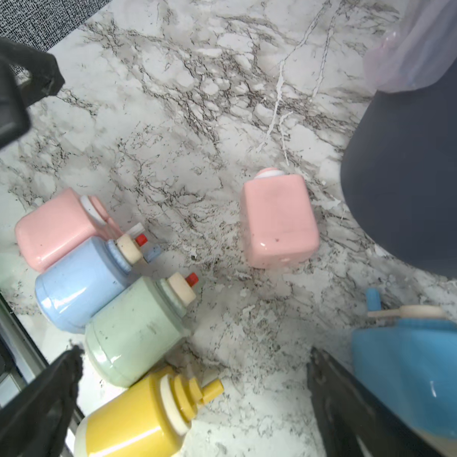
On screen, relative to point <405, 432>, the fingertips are higher.
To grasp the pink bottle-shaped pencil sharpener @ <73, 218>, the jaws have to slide left.
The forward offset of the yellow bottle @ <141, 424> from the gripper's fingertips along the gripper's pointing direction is 3 centimeters.
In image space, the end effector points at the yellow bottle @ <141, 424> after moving down.
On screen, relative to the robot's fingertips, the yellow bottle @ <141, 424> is lower.
